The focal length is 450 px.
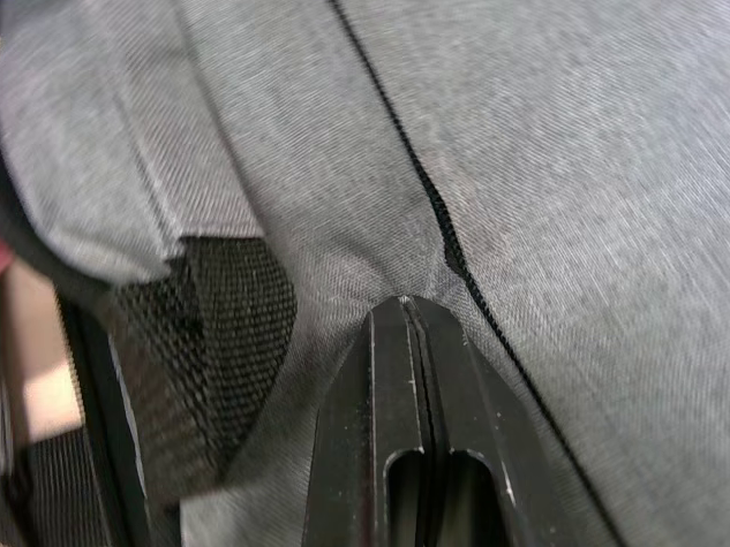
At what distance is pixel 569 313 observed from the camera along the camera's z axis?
0.088m

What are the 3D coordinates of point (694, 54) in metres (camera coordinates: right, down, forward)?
(0.073, -0.048, 0.098)

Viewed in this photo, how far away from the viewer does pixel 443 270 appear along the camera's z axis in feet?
0.314

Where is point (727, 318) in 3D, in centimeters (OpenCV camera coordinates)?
(6.6, 0.8, 8.2)

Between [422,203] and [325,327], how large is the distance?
34 mm

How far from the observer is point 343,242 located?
0.100m

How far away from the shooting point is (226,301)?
0.080 m

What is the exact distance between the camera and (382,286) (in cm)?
9.7

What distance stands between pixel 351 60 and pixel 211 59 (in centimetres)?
3.3

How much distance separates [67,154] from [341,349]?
0.073 meters

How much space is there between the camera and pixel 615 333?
86 mm

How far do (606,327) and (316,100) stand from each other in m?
0.079

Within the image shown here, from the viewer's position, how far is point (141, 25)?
106 mm

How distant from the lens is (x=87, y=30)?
0.104 m

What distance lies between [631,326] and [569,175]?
0.033 metres

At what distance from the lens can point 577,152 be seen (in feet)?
0.315

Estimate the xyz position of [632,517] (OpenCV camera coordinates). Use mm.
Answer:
(47, 43, 78)

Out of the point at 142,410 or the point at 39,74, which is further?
the point at 39,74

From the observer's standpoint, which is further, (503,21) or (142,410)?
(503,21)

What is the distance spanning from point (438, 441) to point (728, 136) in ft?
0.291
